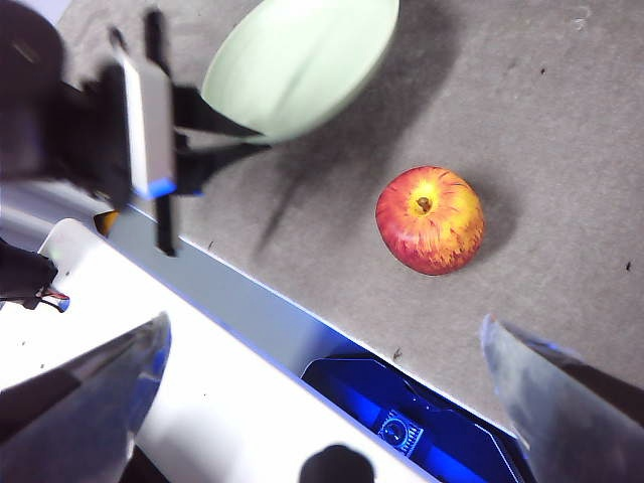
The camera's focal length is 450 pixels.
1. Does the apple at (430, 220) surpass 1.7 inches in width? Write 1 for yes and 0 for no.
1
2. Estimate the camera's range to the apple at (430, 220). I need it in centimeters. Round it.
29
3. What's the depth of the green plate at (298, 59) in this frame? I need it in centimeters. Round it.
42
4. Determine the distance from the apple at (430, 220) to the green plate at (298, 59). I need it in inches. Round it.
9
